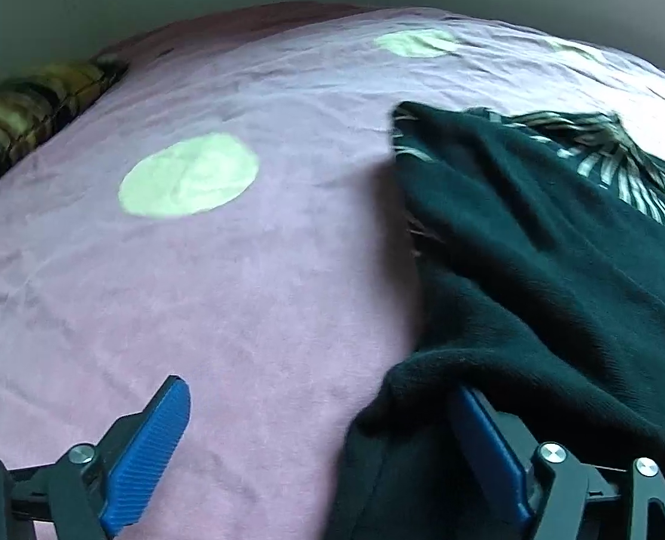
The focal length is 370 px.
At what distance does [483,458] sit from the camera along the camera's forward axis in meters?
0.08

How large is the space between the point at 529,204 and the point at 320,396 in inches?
5.06

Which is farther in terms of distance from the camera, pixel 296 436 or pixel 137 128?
pixel 137 128

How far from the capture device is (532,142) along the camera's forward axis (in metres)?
0.19

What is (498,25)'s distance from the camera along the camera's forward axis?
0.44m

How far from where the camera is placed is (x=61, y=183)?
25.2 centimetres

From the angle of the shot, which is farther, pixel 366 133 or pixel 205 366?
pixel 366 133

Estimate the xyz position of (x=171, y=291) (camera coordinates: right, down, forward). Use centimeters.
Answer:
(-7.8, 1.0, 16.7)

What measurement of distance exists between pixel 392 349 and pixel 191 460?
0.297 feet

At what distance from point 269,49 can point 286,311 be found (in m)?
0.38

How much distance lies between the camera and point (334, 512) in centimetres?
10.3

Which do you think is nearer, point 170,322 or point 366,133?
point 170,322

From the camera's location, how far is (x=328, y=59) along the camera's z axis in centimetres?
36.2

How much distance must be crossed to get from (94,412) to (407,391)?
128mm

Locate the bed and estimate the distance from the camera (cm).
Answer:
(211, 284), 16.9 cm

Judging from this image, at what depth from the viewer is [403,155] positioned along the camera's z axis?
184 mm

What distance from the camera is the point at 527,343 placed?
0.360ft

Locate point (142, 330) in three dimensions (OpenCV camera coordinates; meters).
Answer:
(-0.088, 0.028, 0.153)
